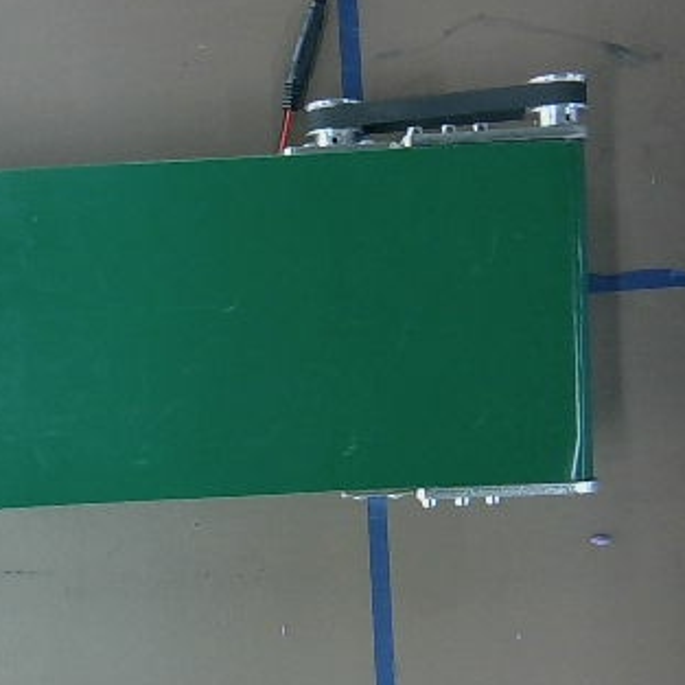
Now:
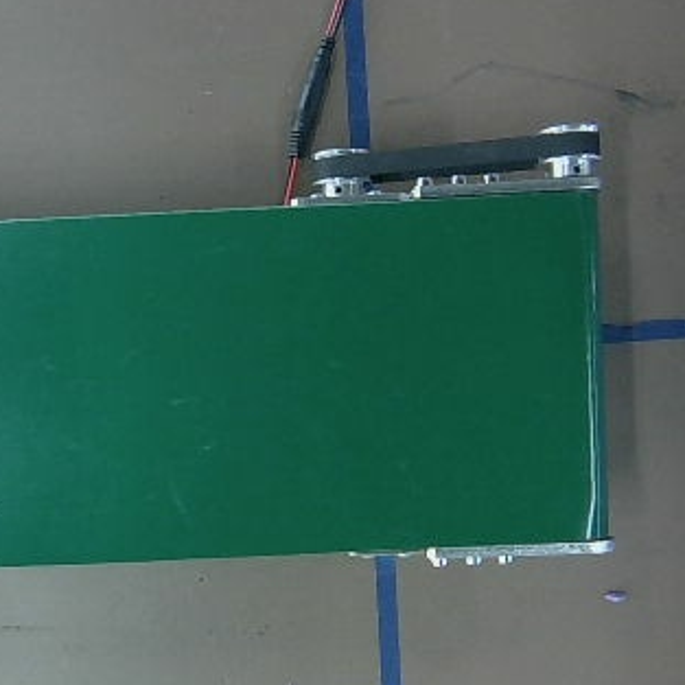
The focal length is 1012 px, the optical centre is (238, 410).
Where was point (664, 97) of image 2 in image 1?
[651, 49]
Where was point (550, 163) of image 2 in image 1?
[537, 112]
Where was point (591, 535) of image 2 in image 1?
[576, 475]
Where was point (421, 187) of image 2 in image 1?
[411, 136]
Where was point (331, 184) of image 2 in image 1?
[324, 134]
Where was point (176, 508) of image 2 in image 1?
[173, 451]
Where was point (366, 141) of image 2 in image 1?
[359, 92]
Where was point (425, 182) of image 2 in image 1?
[416, 131]
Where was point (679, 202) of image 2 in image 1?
[666, 153]
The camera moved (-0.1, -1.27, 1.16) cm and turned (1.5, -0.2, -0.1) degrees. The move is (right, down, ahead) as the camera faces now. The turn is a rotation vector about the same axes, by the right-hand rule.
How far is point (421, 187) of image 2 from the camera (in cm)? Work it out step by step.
In image 1: (411, 136)
Lens distortion: small
Corrected for the turn = (411, 136) rotated by (-1.5, 0.2, 0.1) degrees = (414, 164)
Shift in y = 164 − 187 = -23 px
Pixels from centre = 164 − 410 = -246 px
Depth = (focal length × move down − pixels from centre × move ahead) / shift = (1012 × (-1.27) − (-246) × 1.16) / (-23) = (-1285.24 − (-285.36)) / (-23) = -999.88 / (-23) = 43.5 cm
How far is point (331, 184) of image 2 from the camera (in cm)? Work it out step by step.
In image 1: (324, 134)
Lens distortion: small
Corrected for the turn = (324, 134) rotated by (-1.5, 0.2, 0.1) degrees = (327, 162)
Shift in y = 162 − 184 = -22 px
Pixels from centre = 162 − 410 = -248 px
Depth = (focal length × move down − pixels from centre × move ahead) / shift = (1012 × (-1.27) − (-248) × 1.16) / (-22) = (-1285.24 − (-287.68)) / (-22) = -997.56 / (-22) = 45.3 cm
